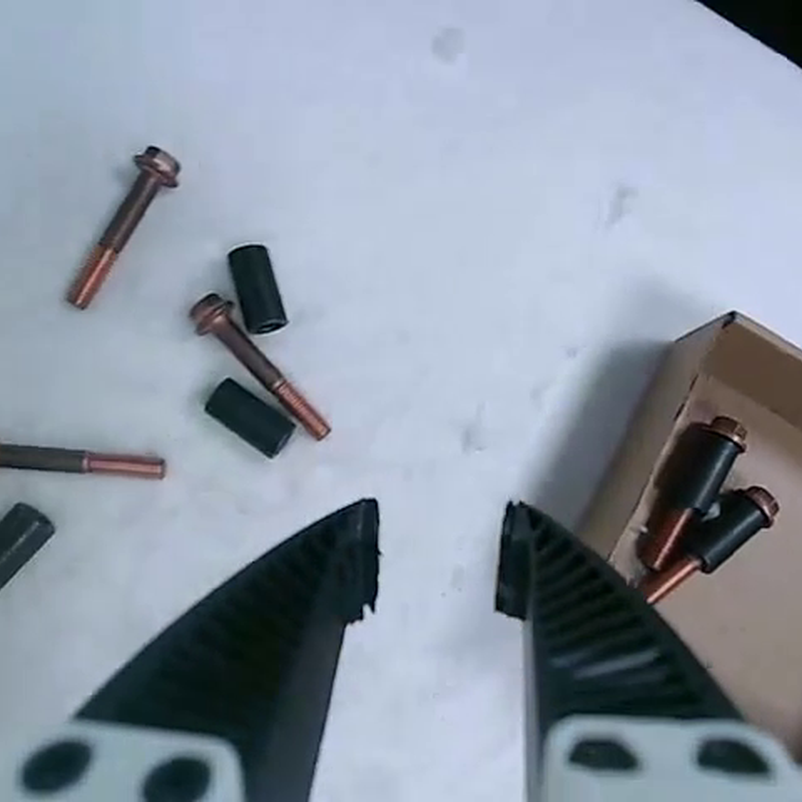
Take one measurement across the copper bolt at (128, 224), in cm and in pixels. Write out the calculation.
Actual size ≈ 6.6 cm
Endpoints: (93, 298), (164, 152)
Apparent size = √((164 − 93)² + (298 − 152)²) = 162 px
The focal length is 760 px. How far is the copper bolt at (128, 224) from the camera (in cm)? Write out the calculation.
Depth = focal length × actual size / apparent size = 760 × 6.6 / 162 = 31.0 cm
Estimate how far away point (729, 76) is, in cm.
36.2
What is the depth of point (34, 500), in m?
0.292
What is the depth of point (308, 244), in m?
0.325
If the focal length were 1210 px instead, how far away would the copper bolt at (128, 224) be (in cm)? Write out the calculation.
Depth = focal length × actual size / apparent size = 1210 × 6.6 / 162 = 49.3 cm
